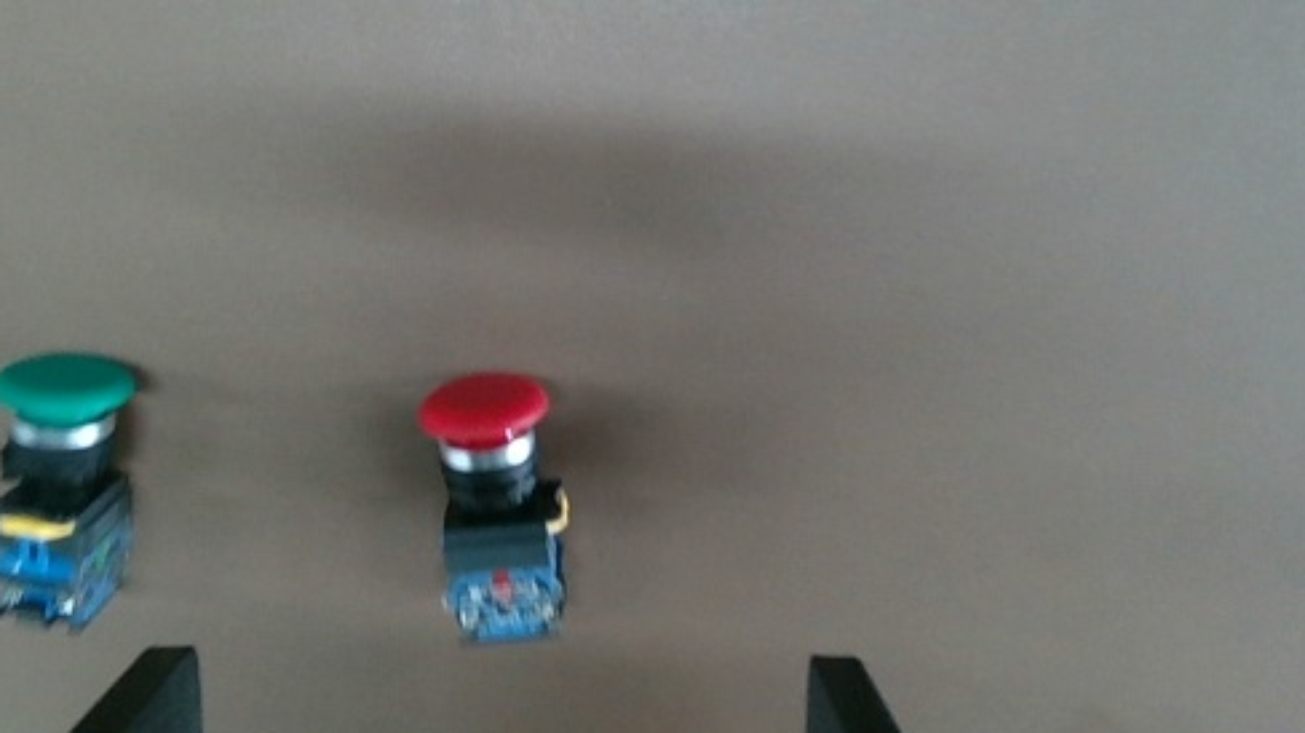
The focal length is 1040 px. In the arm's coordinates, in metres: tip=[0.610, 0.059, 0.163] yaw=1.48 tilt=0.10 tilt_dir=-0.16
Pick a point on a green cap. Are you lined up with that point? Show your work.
Green cap: pixel (60, 391)
Spot straight below the gripper: (543, 397)
Gap right in the picture: about -0.138 m
Gap up in the picture: about 0.006 m
Picture right, in the arm's axes = (cos(yaw), sin(yaw)) = (cos(1.48), sin(1.48)) = (0.091, 0.996)
Picture up, in the arm's axes = (-sin(yaw), cos(yaw)) = (-0.996, 0.091)
Move = gap right * picture right + gap up * picture up = -0.138 * (0.091, 0.996) + 0.006 * (-0.996, 0.091) = (-0.019, -0.137) m
Goal = tip + move = (0.610, 0.059) + (-0.019, -0.137) = (0.591, -0.078) m
Distance to move = sqrt((-0.019)^2 + (-0.137)^2) = 0.138 m
Lined up (within 0.02 m)? 0.138 >= 0.02, so no
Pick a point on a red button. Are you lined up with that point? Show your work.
Red button: pixel (488, 407)
Spot straight below the gripper: (543, 397)
Gap right in the picture: about -0.016 m
Gap up in the picture: about -0.001 m
Picture right, in the arm's axes = (cos(yaw), sin(yaw)) = (cos(1.48), sin(1.48)) = (0.091, 0.996)
Picture up, in the arm's axes = (-sin(yaw), cos(yaw)) = (-0.996, 0.091)
Move = gap right * picture right + gap up * picture up = -0.016 * (0.091, 0.996) + (-0.001) * (-0.996, 0.091) = (0.000, -0.016) m
Goal = tip + move = (0.610, 0.059) + (0.000, -0.016) = (0.610, 0.043) m
Distance to move = sqrt(0.000^2 + (-0.016)^2) = 0.016 m
Lined up (within 0.02 m)? 0.016 < 0.02, so yes
